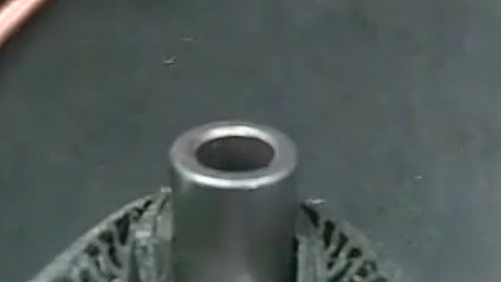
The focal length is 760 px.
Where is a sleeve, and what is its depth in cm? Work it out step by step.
Location: (228, 250)
Opposite edges: (175, 250), (294, 250)
Apparent size = 294 - 175 = 119 px
Physical size ≈ 1.9 cm
Distance from the camera = focal length * physical size / apparent size = 760 * 1.9 / 119 = 12.1 cm
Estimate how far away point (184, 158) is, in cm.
11.8
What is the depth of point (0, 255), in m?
0.28
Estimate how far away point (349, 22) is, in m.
0.26
